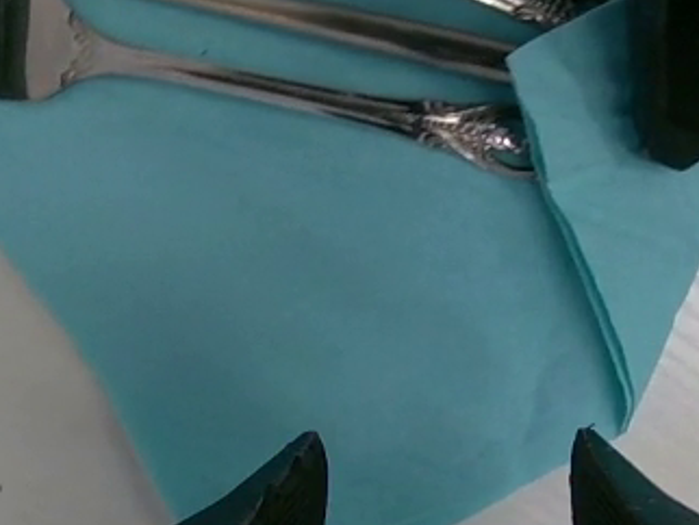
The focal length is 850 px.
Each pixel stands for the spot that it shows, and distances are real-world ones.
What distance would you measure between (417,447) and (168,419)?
0.186 ft

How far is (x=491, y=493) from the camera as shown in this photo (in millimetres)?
181

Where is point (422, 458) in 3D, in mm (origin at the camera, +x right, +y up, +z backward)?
(16, -45, -182)

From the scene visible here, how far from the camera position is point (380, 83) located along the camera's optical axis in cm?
17.9

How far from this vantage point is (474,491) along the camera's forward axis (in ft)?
0.595

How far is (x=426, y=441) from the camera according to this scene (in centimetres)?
18.1

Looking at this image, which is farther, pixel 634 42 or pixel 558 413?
pixel 558 413

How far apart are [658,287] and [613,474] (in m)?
0.077

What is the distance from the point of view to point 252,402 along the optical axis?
0.184 m

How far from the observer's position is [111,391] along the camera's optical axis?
0.188 metres

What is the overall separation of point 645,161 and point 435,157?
0.148ft

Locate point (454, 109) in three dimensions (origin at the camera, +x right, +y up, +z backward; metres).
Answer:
(0.023, 0.032, -0.177)

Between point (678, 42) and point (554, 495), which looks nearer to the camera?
point (678, 42)

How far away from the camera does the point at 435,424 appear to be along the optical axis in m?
0.181

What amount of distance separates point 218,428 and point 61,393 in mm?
37

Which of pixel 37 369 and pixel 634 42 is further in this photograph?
pixel 37 369

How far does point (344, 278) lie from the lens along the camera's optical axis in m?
0.181

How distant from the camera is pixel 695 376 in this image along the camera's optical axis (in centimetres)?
18.0

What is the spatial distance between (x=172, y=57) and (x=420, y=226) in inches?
2.47

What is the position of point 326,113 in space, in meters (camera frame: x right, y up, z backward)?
(-0.005, 0.031, -0.180)

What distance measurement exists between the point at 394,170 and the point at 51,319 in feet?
0.275
